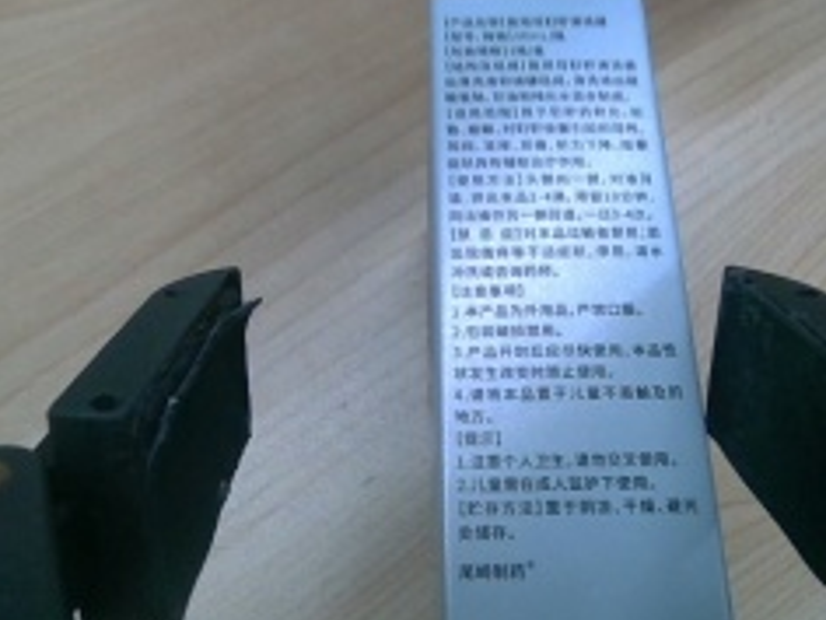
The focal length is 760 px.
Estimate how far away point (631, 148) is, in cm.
11.8
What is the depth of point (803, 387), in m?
0.081
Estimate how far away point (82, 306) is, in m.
0.199
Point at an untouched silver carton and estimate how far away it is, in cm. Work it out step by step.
Location: (586, 583)
Edges: (437, 348), (692, 338)
Size in the image = √((692 − 437)² + (348 − 338)²) = 255 px
Actual size ≈ 3.4 cm
Depth = focal length × actual size / size in the image = 760 × 3.4 / 255 = 10.1 cm
